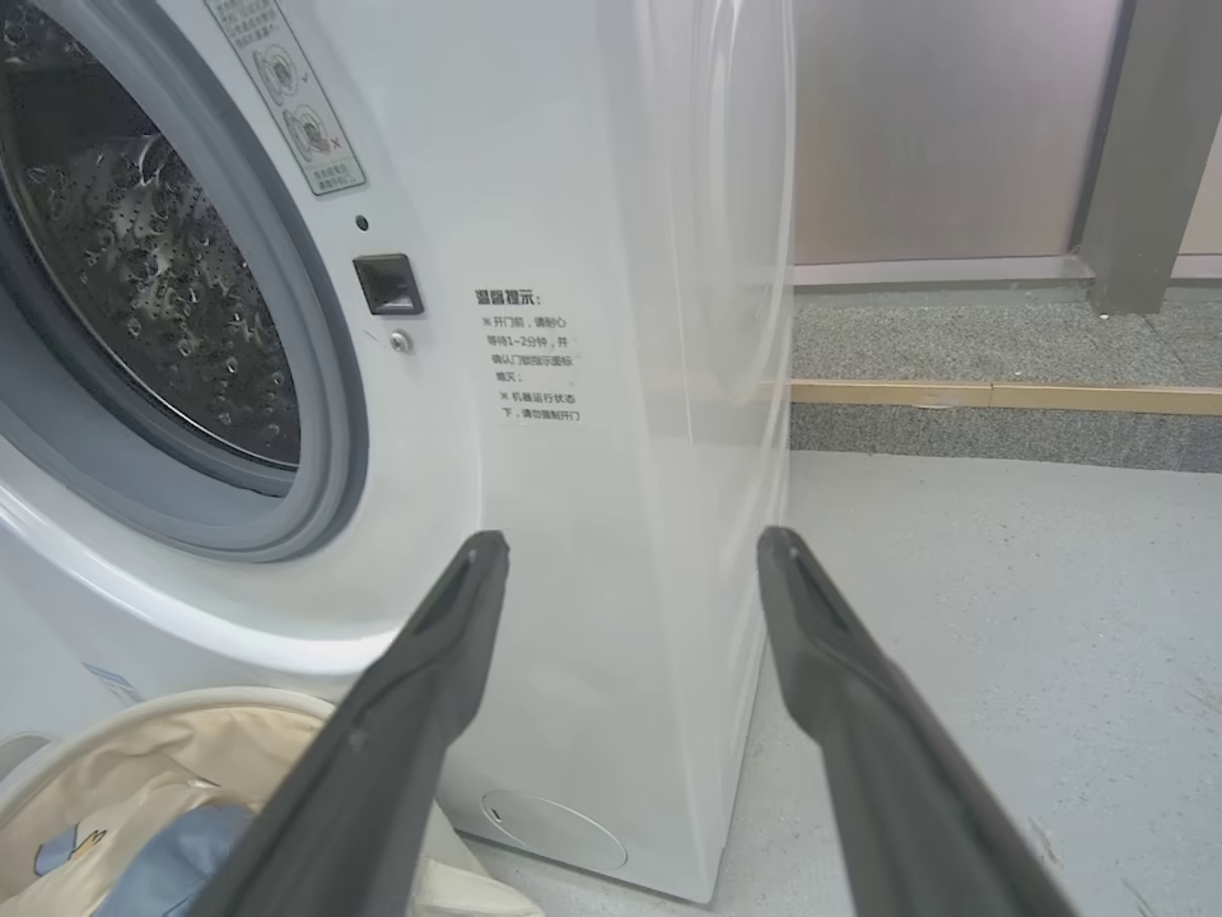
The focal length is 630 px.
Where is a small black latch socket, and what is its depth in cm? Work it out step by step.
Pixel: (388, 282)
Endpoints: (379, 255), (397, 315)
Size in the image = sqrt((397 - 379)^2 + (315 - 255)^2) = 63 px
True size ≈ 2.3 cm
Distance = focal length * true size / size in the image = 630 * 2.3 / 63 = 23.0 cm
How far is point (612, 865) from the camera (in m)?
0.440
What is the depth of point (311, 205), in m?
0.229
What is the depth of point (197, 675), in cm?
48.0
